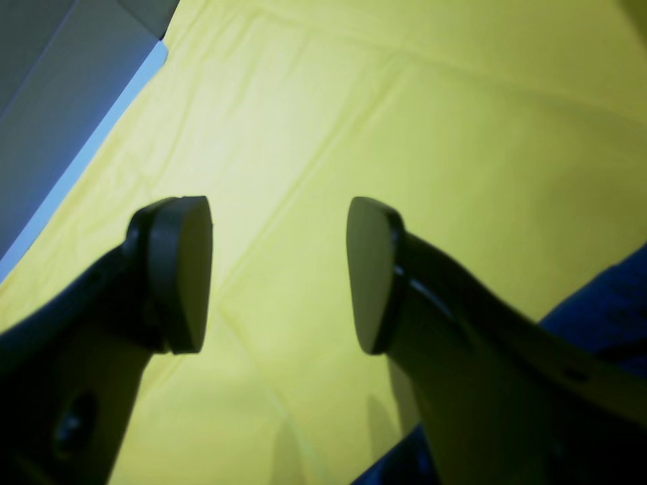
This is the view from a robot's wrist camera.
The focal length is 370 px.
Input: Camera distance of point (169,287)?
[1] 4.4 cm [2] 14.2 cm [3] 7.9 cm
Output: 3
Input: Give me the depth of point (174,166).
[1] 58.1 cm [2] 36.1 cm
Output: 2
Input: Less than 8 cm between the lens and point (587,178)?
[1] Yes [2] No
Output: 2
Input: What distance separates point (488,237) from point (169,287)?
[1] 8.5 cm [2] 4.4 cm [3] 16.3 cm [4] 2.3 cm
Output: 3
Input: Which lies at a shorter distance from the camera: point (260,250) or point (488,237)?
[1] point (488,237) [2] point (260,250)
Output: 1
